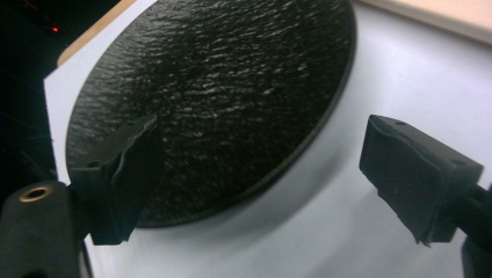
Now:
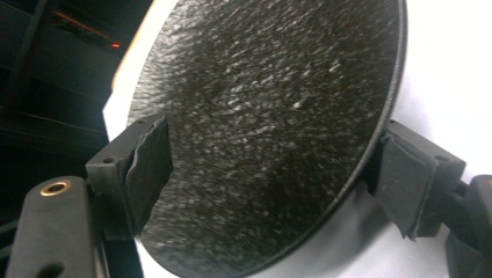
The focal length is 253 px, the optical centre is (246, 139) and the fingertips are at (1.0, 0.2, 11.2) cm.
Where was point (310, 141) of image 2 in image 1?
[276, 116]
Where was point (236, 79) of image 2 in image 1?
[214, 67]
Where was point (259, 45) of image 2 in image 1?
[240, 45]
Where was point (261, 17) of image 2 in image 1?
[245, 25]
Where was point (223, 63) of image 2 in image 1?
[203, 53]
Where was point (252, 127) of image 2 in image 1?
[223, 106]
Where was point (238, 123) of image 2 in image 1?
[210, 102]
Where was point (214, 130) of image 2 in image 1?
[184, 106]
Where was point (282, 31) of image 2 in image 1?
[262, 38]
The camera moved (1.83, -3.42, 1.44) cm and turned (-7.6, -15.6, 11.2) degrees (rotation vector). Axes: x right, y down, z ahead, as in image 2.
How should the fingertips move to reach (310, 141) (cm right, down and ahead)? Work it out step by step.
Match in image 1: (276, 116)
Lens distortion: small
Corrected for the turn = (276, 116) rotated by (7.6, 15.6, -11.2) degrees = (342, 65)
Disparity in y = 65 − 141 = -76 px
Pixels from centre = 65 − 139 = -74 px
Depth = (focal length × move down − pixels from centre × move ahead) / disparity = (253 × (-3.42) − (-74) × 1.44) / (-76) = (-865.26 − (-106.56)) / (-76) = -758.7 / (-76) = 10.0 cm
Right of the camera = (x − centre x) × depth / focal length = (310 − 246) × 10.0 / 253 = 2.5 cm
Down from the camera = (y − centre y) × depth / focal length = (141 − 139) × 10.0 / 253 = 0.1 cm
From the fingertips = (right, down, depth) − fingertips = (2.5, 0.1, 10.0) − (1.0, 0.2, 11.2) = (1.5, -0.1, -1.2) cm
Between the fingers? yes
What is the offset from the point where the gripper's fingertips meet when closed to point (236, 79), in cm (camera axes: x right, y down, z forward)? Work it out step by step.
Match in image 1: (214, 67)
Lens distortion: small
Corrected for the turn = (214, 67) rotated by (7.6, 15.6, -11.2) degrees = (266, 31)
Disparity in y = 31 − 79 = -48 px
Pixels from centre = 31 − 139 = -108 px
Depth = (focal length × move down − pixels from centre × move ahead) / disparity = (253 × (-3.42) − (-108) × 1.44) / (-48) = (-865.26 − (-155.52)) / (-48) = -709.74 / (-48) = 14.8 cm
Right of the camera = (x − centre x) × depth / focal length = (236 − 246) × 14.8 / 253 = -0.6 cm
Down from the camera = (y − centre y) × depth / focal length = (79 − 139) × 14.8 / 253 = -3.5 cm
From the fingertips = (right, down, depth) − fingertips = (-0.6, -3.5, 14.8) − (1.0, 0.2, 11.2) = (-1.6, -3.7, 3.6) cm
Between the fingers? no
